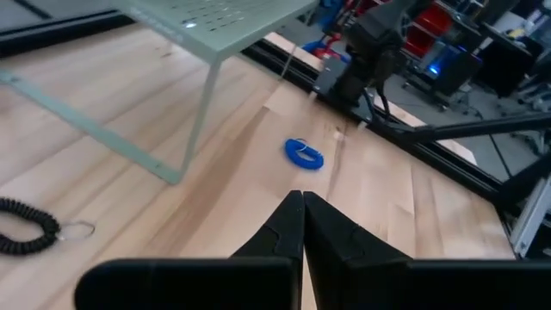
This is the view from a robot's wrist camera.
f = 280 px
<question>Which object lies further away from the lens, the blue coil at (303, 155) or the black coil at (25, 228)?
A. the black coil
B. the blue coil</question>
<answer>B</answer>
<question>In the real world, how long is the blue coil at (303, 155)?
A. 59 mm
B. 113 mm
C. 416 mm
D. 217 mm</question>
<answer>A</answer>
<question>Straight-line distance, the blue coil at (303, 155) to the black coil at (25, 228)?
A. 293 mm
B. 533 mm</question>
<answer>A</answer>
